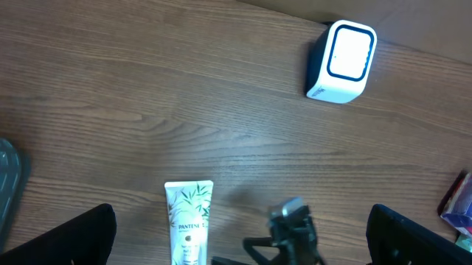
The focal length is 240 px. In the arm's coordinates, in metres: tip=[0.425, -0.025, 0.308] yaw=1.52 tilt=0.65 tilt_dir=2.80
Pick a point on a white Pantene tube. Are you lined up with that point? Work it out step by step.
White Pantene tube: pixel (189, 221)
Going straight down, the gripper lands at: (197, 182)
Offset right in the image ≈ -0.011 m
Offset up in the image ≈ -0.060 m
Image right, in the arm's axes = (cos(yaw), sin(yaw)) = (cos(1.52), sin(1.52)) = (0.051, 0.999)
Image up, in the arm's axes = (-sin(yaw), cos(yaw)) = (-0.999, 0.051)
Move = offset right × image right + offset up × image up = -0.011 × (0.051, 0.999) + (-0.060) × (-0.999, 0.051) = (0.059, -0.014) m
New position = tip + move = (0.425, -0.025) + (0.059, -0.014) = (0.484, -0.039) m
Distance to move = √(0.059² + (-0.014)²) = 0.061 m
Lined up (within 0.02 m)? 0.061 ≥ 0.02, so no
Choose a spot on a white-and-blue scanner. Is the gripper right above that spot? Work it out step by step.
White-and-blue scanner: pixel (341, 62)
Going straight down, the gripper lands at: (197, 182)
Offset right in the image ≈ 0.225 m
Offset up in the image ≈ 0.201 m
Image right, in the arm's axes = (cos(yaw), sin(yaw)) = (cos(1.52), sin(1.52)) = (0.051, 0.999)
Image up, in the arm's axes = (-sin(yaw), cos(yaw)) = (-0.999, 0.051)
Move = offset right × image right + offset up × image up = 0.225 × (0.051, 0.999) + 0.201 × (-0.999, 0.051) = (-0.189, 0.235) m
New position = tip + move = (0.425, -0.025) + (-0.189, 0.235) = (0.236, 0.210) m
Distance to move = √((-0.189)² + 0.235²) = 0.302 m
Lined up (within 0.02 m)? 0.302 ≥ 0.02, so no
